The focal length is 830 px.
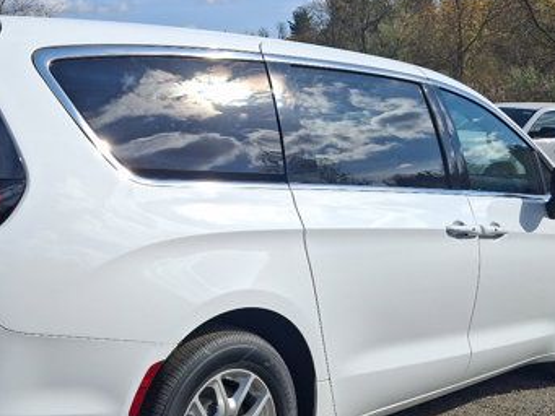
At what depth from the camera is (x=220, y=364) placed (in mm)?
2776

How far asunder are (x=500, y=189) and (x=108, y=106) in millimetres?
2420

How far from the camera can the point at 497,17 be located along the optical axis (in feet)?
128

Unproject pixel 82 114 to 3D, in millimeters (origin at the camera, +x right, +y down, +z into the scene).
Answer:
(-622, -300, 2612)

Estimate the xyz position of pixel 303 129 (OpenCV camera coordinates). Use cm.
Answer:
(10, -31, 336)

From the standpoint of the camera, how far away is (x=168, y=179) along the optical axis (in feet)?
9.02

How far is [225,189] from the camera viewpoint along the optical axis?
2.92 m

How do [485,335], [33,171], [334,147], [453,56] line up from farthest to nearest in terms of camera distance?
[453,56], [485,335], [334,147], [33,171]

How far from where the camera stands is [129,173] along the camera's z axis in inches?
104

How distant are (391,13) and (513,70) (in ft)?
93.0

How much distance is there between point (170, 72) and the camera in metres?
2.96

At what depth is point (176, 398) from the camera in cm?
263

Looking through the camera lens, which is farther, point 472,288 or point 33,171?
point 472,288

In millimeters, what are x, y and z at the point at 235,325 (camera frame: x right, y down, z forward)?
(-150, 421, 2936)

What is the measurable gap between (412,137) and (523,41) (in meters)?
30.7

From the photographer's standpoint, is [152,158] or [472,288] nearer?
[152,158]

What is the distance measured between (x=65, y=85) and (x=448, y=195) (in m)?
2.03

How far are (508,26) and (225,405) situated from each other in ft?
117

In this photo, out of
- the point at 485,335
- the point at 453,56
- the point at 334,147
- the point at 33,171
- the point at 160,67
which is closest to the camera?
the point at 33,171

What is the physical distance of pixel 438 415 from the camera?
4.50 meters

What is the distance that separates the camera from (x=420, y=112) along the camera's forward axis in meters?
4.05

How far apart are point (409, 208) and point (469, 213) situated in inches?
19.3

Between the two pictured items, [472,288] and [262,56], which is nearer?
[262,56]
